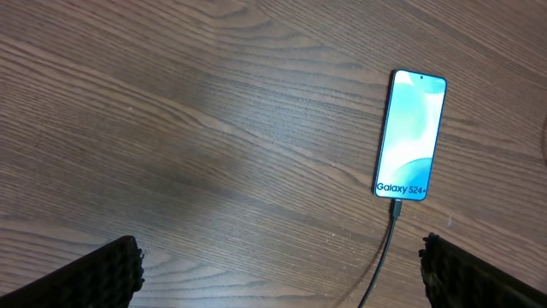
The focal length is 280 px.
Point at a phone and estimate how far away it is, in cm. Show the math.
Pixel: (419, 88)
Edges: (400, 199), (420, 73)
Size in pixels = √((420 − 400)² + (199 − 73)²) = 128 px
Real size ≈ 15.6 cm
Depth = focal length × real size / size in pixels = 280 × 15.6 / 128 = 34.1 cm
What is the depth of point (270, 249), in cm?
33.2
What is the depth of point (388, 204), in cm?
35.6
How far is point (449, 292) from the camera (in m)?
0.08
